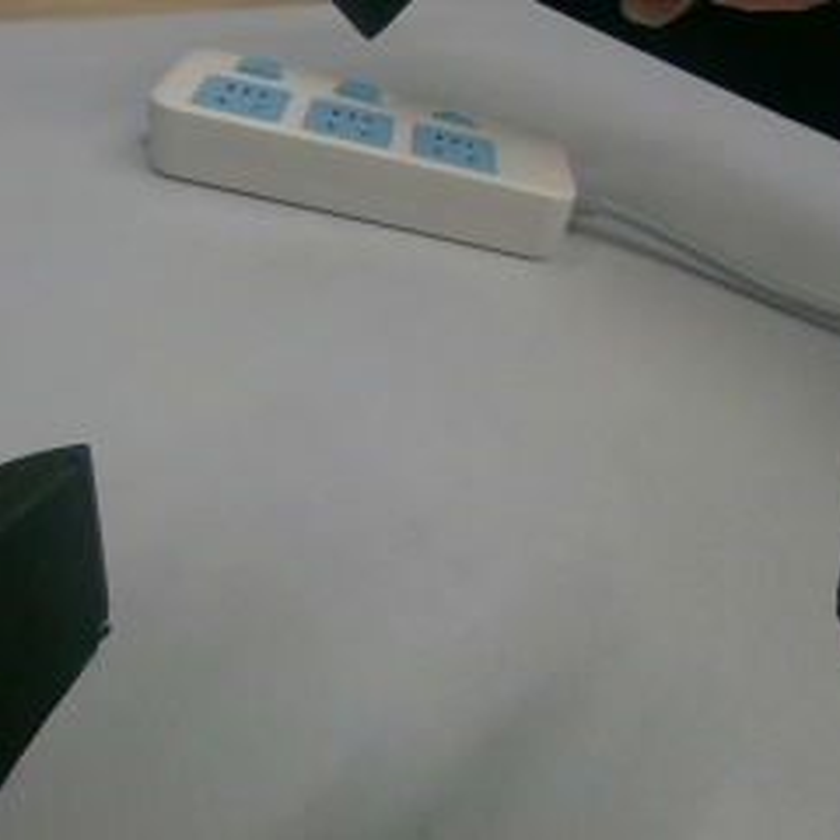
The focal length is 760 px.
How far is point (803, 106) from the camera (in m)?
0.59
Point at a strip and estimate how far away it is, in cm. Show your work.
Position in the image: (362, 148)
Opposite edges: (149, 102), (576, 199)
Apparent size = √((576 - 149)² + (199 - 102)²) = 438 px
Real size ≈ 16.4 cm
Depth = focal length · real size / apparent size = 760 · 16.4 / 438 = 28.5 cm
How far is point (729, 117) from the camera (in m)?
0.50
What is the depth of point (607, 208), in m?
0.34
